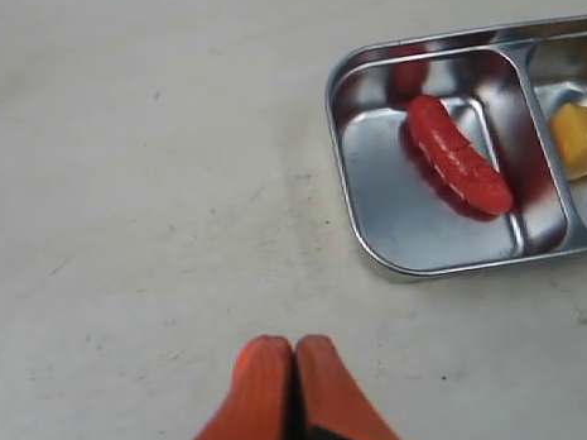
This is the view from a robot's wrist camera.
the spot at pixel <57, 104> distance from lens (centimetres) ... 43.5
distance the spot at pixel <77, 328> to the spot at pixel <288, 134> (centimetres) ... 18.7
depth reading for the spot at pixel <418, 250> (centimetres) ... 40.5
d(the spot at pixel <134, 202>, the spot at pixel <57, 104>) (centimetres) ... 9.5
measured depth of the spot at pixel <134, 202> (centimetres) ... 41.1
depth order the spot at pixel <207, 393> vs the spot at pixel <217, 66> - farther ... spot at pixel <217, 66>
